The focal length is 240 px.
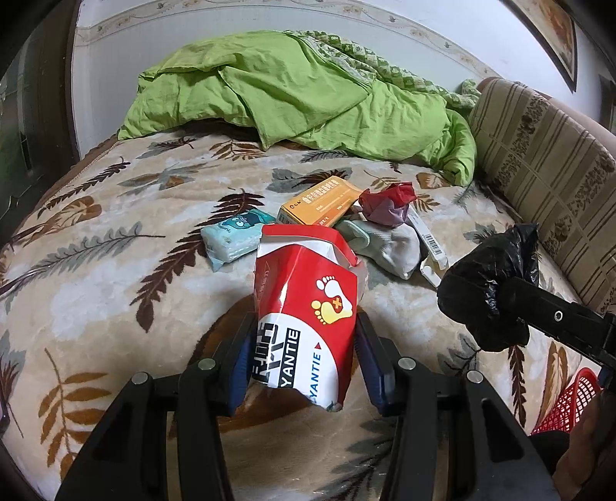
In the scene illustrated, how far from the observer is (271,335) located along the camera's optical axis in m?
0.088

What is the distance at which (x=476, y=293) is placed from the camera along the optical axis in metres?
0.101

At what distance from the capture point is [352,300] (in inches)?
4.46

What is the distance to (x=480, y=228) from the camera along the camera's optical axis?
0.387 meters

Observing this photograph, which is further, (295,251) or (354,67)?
(354,67)

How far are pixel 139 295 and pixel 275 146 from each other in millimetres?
448

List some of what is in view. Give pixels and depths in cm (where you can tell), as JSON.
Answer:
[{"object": "white sock", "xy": [389, 247], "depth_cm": 24.4}, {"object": "blue tissue pack", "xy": [237, 235], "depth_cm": 22.0}, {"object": "orange box", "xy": [320, 200], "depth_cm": 23.9}, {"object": "green quilt", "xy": [308, 96], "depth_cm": 45.6}, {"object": "striped headboard cushion", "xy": [547, 174]}, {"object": "red mesh basket", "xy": [570, 405]}]

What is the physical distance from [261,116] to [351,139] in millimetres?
244

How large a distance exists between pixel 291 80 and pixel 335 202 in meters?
0.400

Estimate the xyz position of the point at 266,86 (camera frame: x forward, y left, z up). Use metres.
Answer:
(0.421, 0.091, 0.378)

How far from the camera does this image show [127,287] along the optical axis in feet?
0.566

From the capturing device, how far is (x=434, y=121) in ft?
1.777

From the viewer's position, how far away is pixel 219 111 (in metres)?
0.421

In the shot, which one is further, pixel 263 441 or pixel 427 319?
pixel 427 319

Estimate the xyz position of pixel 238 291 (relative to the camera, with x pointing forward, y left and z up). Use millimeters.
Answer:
(200, 60, -30)

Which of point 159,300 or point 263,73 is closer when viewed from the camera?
point 159,300

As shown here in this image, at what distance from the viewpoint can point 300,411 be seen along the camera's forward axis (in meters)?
0.131

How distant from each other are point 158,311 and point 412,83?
90.8 cm
